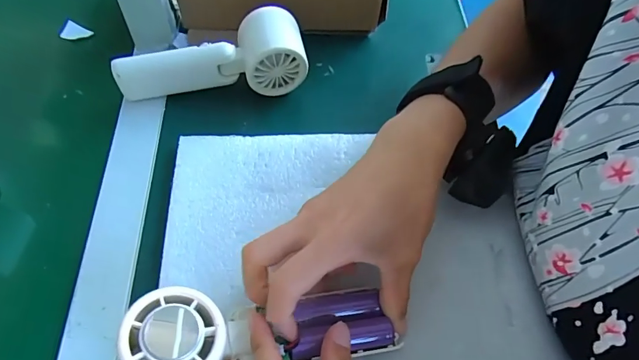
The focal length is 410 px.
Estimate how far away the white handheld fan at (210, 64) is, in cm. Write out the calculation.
Edge pixels: (123, 97), (301, 33)
Physical size ≈ 16.8 cm
Apparent size = √((301 - 123)² + (97 - 33)²) = 189 px
Depth = focal length × physical size / apparent size = 410 × 16.8 / 189 = 36.4 cm
